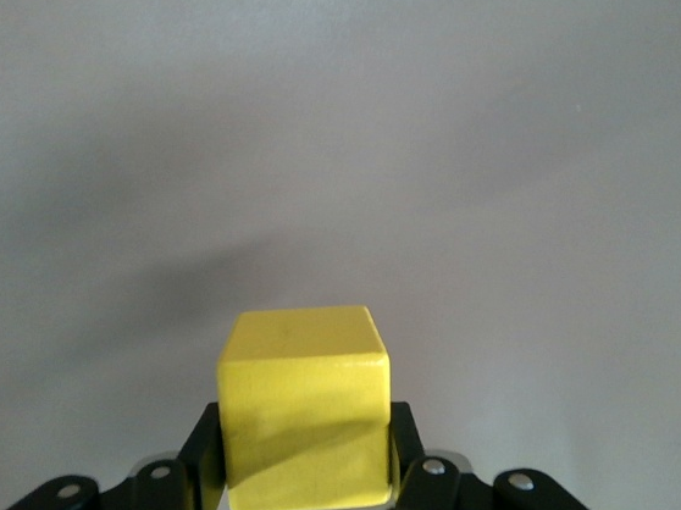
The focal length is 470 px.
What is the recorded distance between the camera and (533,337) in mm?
428

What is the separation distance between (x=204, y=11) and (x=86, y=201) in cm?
14.0

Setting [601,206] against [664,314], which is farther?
[664,314]

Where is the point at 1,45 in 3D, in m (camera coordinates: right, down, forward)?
(-0.188, -0.116, 0.259)

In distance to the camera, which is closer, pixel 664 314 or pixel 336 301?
pixel 336 301

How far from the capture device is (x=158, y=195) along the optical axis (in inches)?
12.21

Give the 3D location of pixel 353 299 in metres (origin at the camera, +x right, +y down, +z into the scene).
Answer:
(0.010, 0.035, 0.373)

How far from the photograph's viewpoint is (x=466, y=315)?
15.82 inches

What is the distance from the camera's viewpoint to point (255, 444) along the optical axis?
0.434 feet

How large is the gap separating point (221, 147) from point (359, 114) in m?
0.093

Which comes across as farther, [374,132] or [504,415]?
[504,415]

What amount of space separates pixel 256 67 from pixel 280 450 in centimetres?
23.5

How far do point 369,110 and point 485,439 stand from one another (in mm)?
346

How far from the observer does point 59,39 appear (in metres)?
0.263

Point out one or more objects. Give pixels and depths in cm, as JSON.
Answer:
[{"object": "block", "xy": [304, 409], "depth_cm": 13.1}]

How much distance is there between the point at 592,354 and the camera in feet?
1.483

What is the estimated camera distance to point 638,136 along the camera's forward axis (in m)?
0.364

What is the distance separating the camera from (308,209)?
0.335 metres
